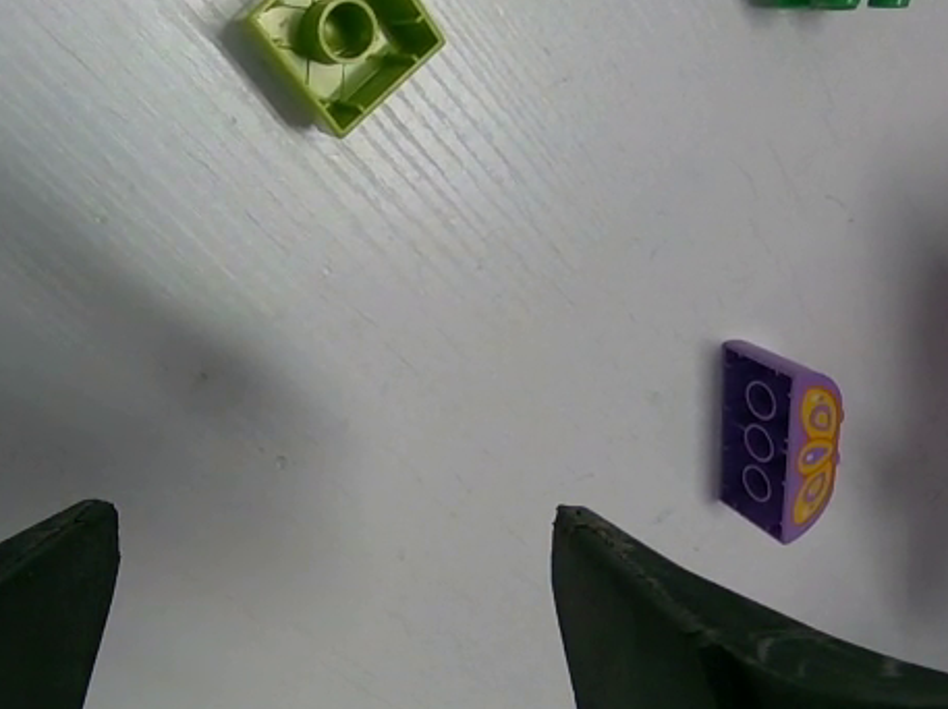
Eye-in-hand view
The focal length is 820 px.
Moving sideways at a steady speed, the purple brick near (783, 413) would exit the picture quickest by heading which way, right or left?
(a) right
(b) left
(a)

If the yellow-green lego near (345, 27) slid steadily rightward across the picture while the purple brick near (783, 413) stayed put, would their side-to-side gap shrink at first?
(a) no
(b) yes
(b)

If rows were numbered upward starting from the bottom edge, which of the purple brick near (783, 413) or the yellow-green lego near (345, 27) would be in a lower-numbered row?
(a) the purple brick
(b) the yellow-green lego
(a)

